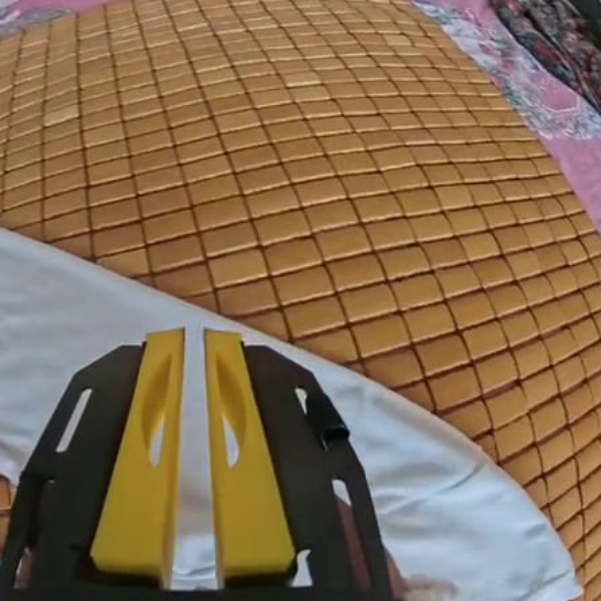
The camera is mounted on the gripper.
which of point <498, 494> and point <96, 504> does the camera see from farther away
Point <498, 494>
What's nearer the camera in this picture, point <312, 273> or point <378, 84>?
Point <312, 273>
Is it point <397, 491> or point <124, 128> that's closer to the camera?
Point <397, 491>
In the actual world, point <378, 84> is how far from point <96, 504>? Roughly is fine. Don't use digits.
Four hundred seven millimetres
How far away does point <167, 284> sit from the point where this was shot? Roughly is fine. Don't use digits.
Two hundred thirty-four millimetres
